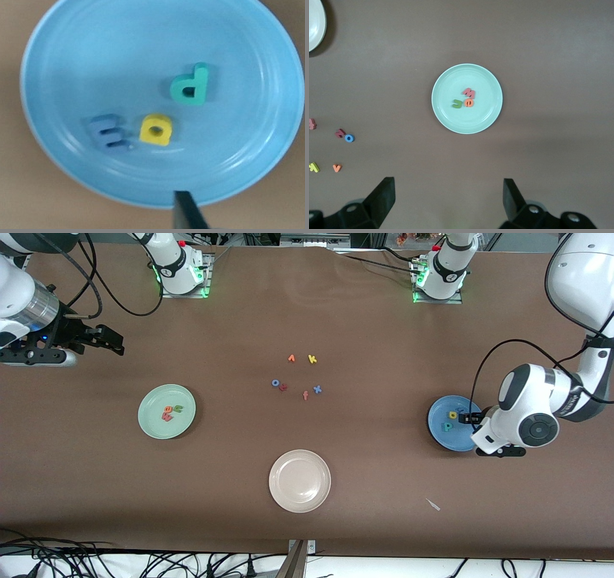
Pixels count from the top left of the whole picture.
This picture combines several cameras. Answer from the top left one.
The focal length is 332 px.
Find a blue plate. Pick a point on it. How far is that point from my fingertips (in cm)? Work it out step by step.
Where the fingertips would meet: at (82, 199), depth ≈ 16.4 cm
Blue plate: at (85, 37), depth ≈ 23.8 cm
Forward = object depth - fingertip depth = 23.8 - 16.4 = 7.4 cm
Right of the fingertips ≈ -0.3 cm
Down from the fingertips ≈ -8.9 cm
Total distance = √(forward² + right² + down²) = √(7.4² + (-0.3)² + (-8.9)²) = 11.6 cm
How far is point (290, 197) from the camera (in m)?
0.278
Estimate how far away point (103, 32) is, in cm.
23.6
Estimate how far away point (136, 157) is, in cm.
27.7
